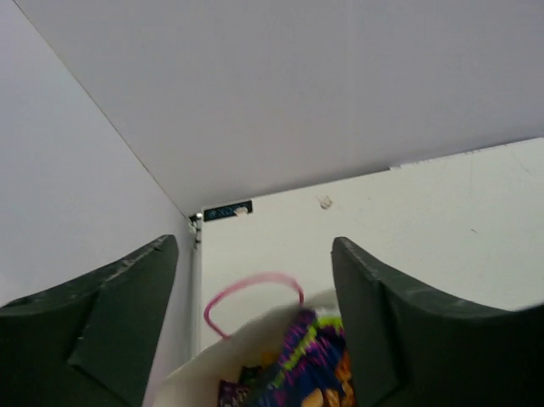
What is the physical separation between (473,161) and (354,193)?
0.245 meters

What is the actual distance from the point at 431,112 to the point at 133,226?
54.8 centimetres

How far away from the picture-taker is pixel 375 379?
91 mm

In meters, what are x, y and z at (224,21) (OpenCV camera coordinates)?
(-0.062, -0.236, 0.430)

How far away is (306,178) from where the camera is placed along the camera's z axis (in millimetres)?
712

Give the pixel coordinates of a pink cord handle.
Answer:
[267,277]

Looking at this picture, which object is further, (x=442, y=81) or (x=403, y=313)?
(x=442, y=81)

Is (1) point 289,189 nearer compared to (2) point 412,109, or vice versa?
(2) point 412,109

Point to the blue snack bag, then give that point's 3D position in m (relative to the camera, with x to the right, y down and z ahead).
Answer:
[318,364], at (0.041, 0.143, 0.293)

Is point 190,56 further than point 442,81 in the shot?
No

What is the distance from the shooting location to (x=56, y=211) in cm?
37.1

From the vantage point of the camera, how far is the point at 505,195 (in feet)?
2.026

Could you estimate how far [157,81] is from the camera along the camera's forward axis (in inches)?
19.11

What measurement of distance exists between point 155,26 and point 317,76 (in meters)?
0.238

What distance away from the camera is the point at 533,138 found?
2.214 feet

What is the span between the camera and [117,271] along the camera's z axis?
0.098m

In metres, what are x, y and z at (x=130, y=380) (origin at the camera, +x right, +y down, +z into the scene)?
(-0.043, 0.054, 0.099)

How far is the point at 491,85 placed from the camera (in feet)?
1.848

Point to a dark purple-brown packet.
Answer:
(231, 393)

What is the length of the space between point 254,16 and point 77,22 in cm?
22.0
